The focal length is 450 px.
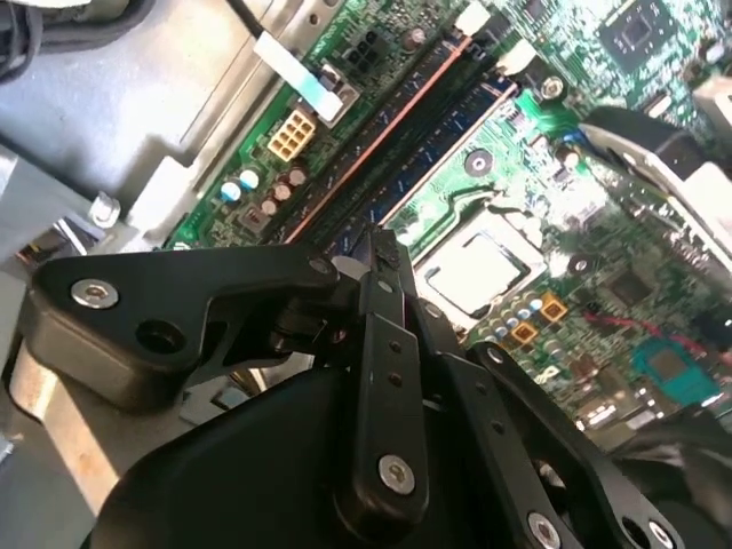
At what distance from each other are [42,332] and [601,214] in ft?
0.69

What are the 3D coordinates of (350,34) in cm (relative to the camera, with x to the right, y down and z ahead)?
(-0.5, -8.8, 16.6)

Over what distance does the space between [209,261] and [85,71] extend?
0.15 meters

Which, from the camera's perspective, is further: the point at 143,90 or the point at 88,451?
the point at 143,90

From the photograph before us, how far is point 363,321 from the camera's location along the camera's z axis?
9.7 centimetres

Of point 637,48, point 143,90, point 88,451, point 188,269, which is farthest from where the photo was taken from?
point 143,90

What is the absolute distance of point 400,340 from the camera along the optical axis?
0.309 ft

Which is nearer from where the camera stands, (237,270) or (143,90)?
(237,270)

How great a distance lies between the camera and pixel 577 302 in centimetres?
23.0

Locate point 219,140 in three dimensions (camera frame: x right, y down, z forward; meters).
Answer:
(-0.063, -0.058, 0.196)

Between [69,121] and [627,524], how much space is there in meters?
0.24

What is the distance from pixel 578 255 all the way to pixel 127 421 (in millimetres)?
206

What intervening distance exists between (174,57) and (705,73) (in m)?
0.21

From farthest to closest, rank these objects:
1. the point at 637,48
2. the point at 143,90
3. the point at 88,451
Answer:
1. the point at 143,90
2. the point at 637,48
3. the point at 88,451

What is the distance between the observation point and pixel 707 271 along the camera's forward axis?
16.5cm

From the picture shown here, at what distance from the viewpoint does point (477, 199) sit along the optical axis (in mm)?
200

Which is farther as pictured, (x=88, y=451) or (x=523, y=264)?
(x=523, y=264)

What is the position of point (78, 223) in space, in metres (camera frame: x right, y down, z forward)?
(-0.130, -0.023, 0.203)

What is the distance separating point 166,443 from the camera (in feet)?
0.21

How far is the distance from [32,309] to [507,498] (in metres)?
0.07

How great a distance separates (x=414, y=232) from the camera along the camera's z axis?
20.7 cm

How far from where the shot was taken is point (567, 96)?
0.585 feet

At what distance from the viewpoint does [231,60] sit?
186 millimetres
